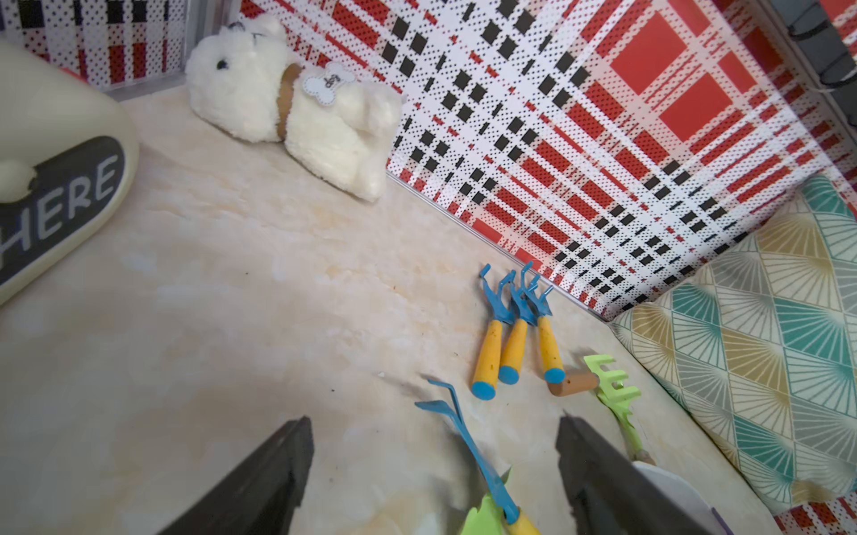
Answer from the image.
the blue rake at (477, 453) lateral displacement (centimeters; use signs: + is right)	3.6
end effector to the blue rake at (477, 453) axial (centimeters)	9.1
